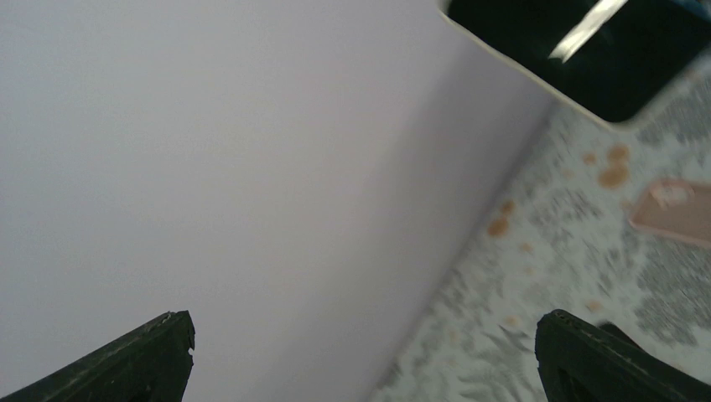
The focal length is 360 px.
How much larger is the depth of the surface at (449, 167) than that of the surface at (85, 91)?
Answer:
The surface at (449, 167) is farther by 0.230 meters.
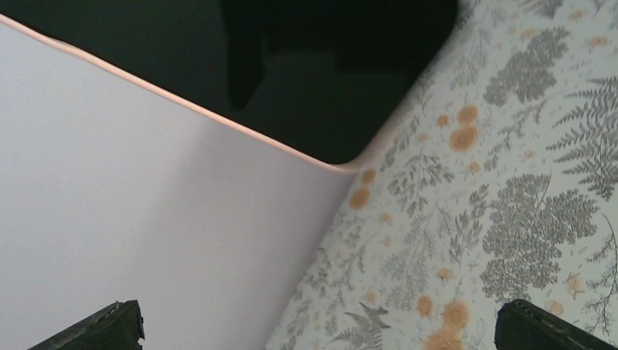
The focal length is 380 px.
How much larger is the depth of the surface at (366, 241) than that of the surface at (61, 252)?
Answer:
The surface at (366, 241) is farther by 0.136 meters.
